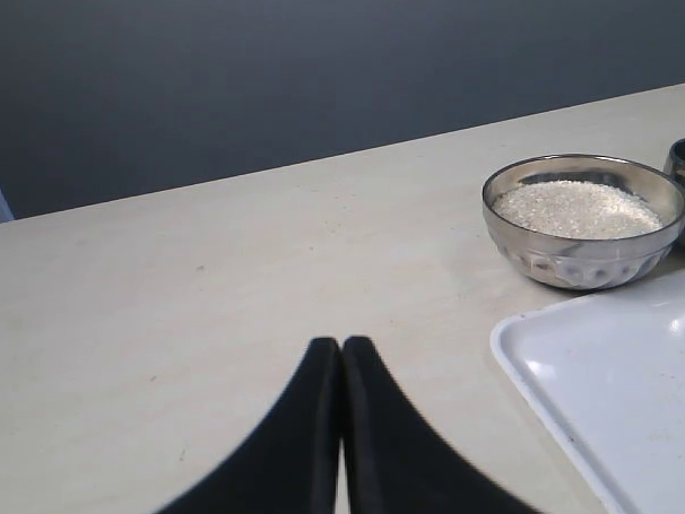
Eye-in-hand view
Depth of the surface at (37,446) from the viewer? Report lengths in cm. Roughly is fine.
roughly 37 cm
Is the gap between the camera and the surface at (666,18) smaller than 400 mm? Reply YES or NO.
NO
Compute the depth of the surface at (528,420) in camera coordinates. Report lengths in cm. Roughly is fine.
roughly 34 cm
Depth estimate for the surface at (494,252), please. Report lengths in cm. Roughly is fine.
roughly 49 cm
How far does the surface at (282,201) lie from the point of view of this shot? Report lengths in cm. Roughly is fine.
roughly 62 cm
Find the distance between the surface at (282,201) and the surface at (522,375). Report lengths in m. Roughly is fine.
roughly 0.35 m
